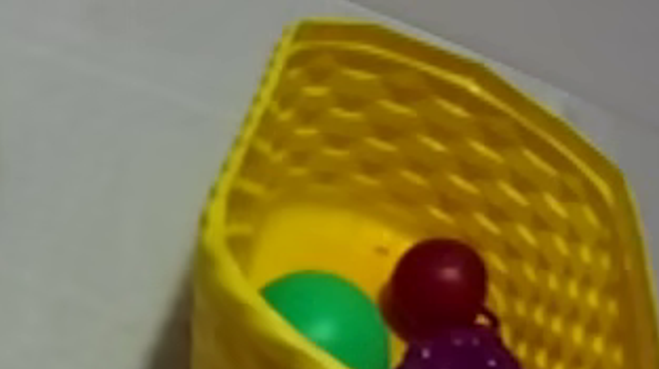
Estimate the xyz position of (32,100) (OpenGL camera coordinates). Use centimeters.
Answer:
(-15.6, 4.7, -41.4)

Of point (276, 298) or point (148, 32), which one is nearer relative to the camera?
point (276, 298)

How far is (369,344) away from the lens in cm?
29.9

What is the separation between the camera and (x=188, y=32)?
20.36 inches

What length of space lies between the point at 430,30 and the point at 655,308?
383 millimetres

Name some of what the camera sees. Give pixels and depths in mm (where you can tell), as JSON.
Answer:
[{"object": "green fruit", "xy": [327, 323]}, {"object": "small red fruit", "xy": [436, 281], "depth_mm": 370}]

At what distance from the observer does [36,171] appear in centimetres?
37.5

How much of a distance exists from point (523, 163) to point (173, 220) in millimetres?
173

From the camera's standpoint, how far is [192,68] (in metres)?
0.49

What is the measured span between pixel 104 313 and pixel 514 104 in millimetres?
214

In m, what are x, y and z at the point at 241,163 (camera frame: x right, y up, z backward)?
(-0.028, 0.007, -0.263)

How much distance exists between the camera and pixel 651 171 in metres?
0.61

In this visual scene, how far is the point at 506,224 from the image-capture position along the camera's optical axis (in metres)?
0.41

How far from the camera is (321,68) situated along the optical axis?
37.3cm

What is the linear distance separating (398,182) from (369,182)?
0.01m

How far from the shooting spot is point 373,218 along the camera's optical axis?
431 millimetres

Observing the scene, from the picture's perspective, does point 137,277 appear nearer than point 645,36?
Yes

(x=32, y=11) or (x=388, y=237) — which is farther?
(x=32, y=11)
